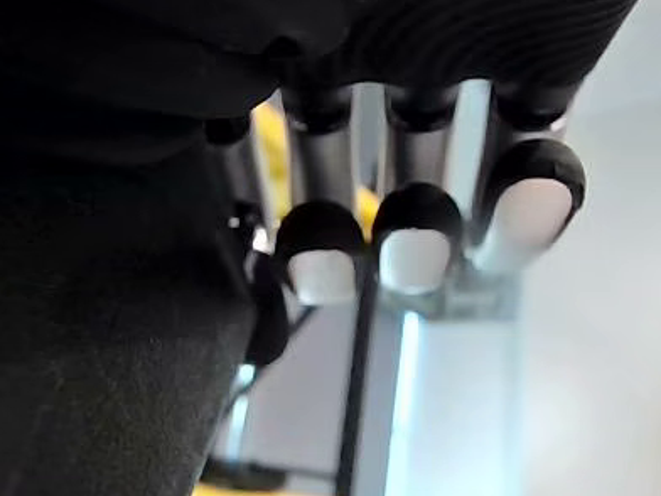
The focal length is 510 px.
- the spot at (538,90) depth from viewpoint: 3.4 inches
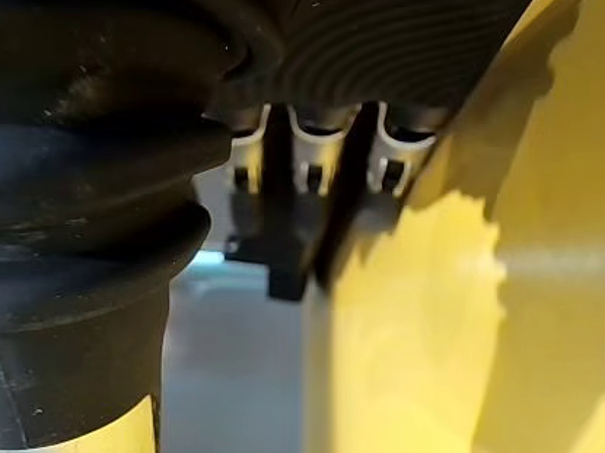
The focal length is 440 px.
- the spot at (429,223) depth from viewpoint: 5.1 inches
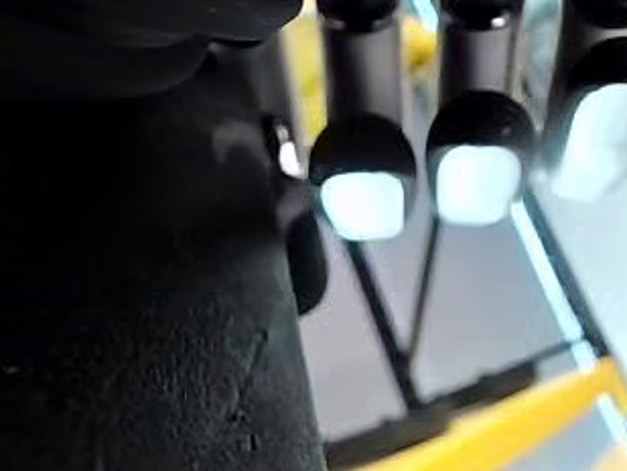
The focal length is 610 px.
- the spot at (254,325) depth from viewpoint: 3.2 inches
